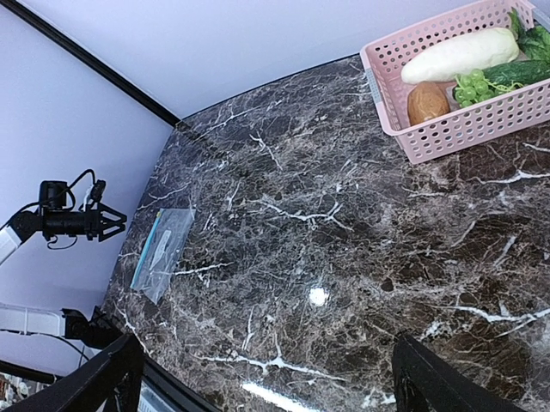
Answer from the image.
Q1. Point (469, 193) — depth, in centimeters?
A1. ~30.0 centimeters

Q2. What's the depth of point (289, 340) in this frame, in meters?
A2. ~0.371 meters

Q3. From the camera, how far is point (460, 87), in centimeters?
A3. ~31.3 centimeters

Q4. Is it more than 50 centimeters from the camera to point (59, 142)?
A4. Yes

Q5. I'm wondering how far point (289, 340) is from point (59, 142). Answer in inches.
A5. ~34.1 inches

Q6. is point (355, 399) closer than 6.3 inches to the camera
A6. No

